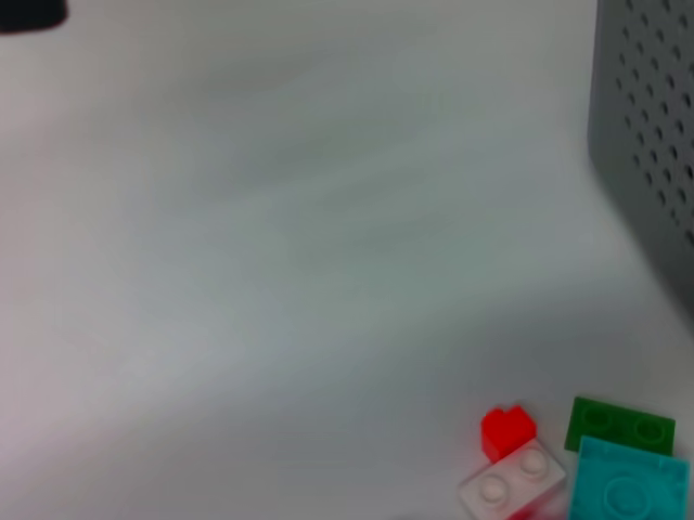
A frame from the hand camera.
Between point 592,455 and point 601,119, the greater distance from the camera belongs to point 601,119.
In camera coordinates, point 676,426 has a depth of 22 cm.
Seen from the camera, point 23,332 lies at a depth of 30 cm.
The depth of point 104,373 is 28 cm.
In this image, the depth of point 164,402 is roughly 26 cm.
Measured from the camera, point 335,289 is 29 cm away.
